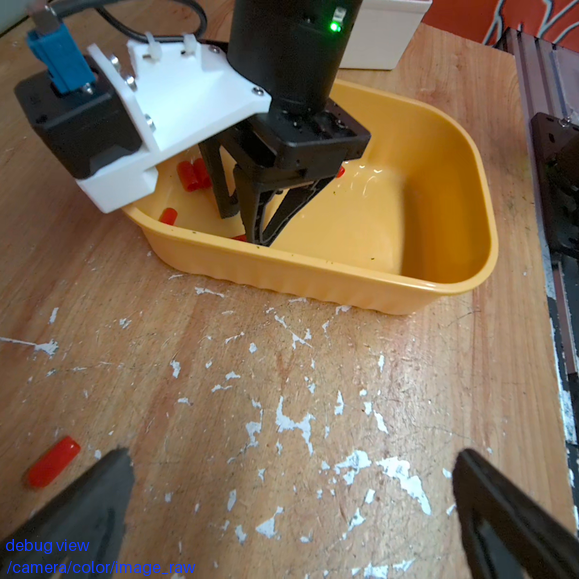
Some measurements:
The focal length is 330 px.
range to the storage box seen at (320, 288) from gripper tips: 12.9cm
